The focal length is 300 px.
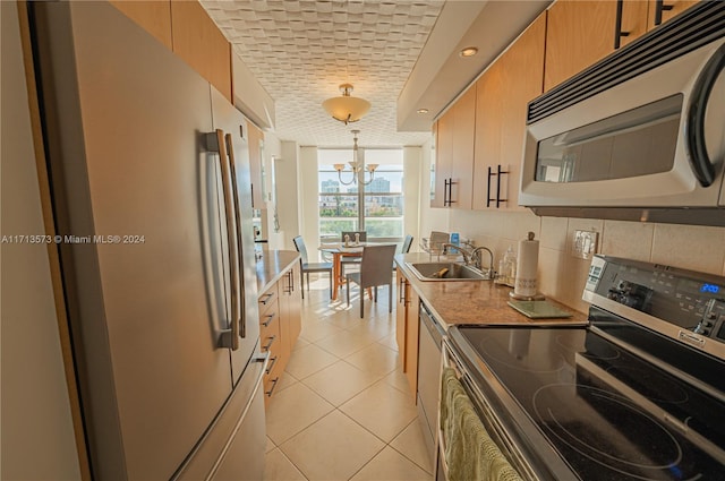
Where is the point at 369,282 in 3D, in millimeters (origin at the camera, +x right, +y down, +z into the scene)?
(91, 520, 3682)

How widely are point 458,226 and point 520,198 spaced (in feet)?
6.24

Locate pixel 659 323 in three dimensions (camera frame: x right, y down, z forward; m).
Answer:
(0.88, 0.24, 0.88)

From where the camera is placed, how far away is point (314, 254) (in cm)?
593

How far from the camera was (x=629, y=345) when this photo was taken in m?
0.99

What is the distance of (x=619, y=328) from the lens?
103cm

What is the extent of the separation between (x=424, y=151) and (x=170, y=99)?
5050mm

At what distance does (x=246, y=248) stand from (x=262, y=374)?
620 millimetres

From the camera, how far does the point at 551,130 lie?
105 cm

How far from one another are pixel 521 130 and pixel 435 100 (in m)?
1.16

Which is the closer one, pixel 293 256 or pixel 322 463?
pixel 322 463

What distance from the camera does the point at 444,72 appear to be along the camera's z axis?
1884 mm

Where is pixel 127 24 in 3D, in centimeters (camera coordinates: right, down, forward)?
(-49, -45, 62)

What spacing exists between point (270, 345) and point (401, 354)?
3.55ft

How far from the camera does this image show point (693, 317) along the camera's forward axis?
0.79 meters

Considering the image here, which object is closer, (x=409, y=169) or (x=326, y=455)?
(x=326, y=455)

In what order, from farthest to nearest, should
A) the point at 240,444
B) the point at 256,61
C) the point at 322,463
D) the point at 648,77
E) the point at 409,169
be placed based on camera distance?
the point at 409,169
the point at 256,61
the point at 322,463
the point at 240,444
the point at 648,77

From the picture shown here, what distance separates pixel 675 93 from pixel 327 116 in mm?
3532

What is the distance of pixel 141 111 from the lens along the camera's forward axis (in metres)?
0.65

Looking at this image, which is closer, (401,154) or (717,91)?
(717,91)

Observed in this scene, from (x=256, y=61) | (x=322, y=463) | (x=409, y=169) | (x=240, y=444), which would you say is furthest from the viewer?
(x=409, y=169)

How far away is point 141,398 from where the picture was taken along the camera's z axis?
2.14 ft

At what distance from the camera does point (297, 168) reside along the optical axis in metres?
5.36
